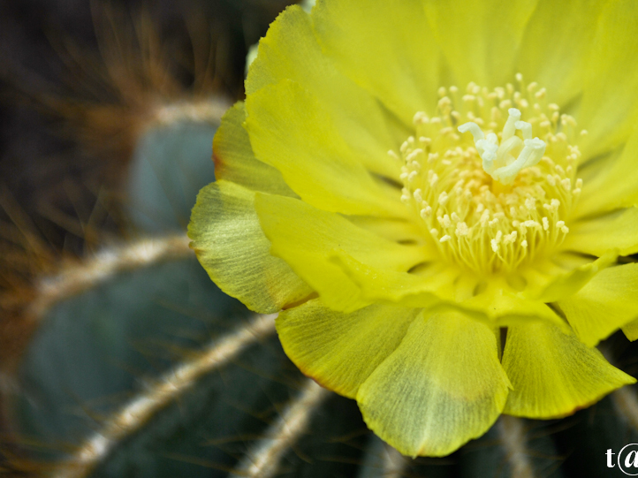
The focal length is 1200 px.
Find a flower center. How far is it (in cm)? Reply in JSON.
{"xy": [492, 175], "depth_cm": 12.3}
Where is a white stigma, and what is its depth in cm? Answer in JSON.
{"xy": [506, 147], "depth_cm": 12.3}
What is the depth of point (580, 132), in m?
0.129
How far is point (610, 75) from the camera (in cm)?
12.2
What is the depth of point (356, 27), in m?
0.120
